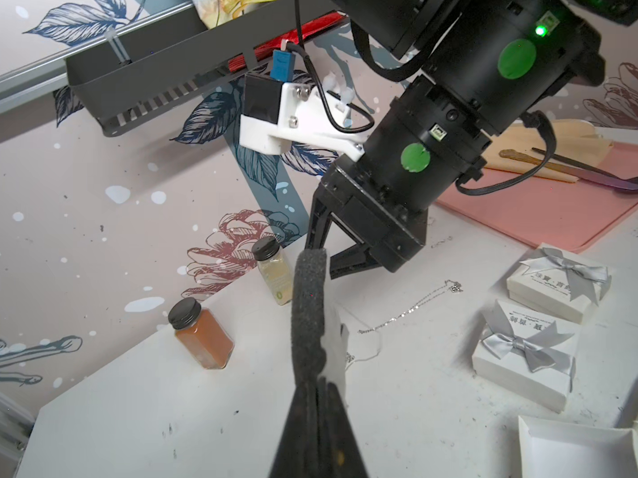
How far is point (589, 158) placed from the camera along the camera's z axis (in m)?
0.496

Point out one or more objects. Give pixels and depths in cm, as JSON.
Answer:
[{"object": "dark grey foam insert", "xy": [306, 316], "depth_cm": 10.4}]

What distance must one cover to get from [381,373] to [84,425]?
1.521ft

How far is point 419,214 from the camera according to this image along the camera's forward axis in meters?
0.185

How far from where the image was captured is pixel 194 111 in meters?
0.516

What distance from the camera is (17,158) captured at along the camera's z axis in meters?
0.427

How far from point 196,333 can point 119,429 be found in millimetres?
184

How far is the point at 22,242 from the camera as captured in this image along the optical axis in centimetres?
46.3

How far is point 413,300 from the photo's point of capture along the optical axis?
0.429 m

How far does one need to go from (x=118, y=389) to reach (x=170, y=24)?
1.764 ft

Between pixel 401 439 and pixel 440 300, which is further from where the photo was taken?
pixel 440 300

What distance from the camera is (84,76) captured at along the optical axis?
0.387 m

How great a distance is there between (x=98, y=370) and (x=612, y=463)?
0.731 m

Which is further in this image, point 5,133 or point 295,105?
point 5,133

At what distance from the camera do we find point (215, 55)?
358mm

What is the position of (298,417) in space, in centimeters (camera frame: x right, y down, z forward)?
(-0.5, 4.3, 7.9)

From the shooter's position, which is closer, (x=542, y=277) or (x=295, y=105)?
(x=295, y=105)

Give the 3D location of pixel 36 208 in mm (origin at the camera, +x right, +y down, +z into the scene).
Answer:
(-438, -44, 457)
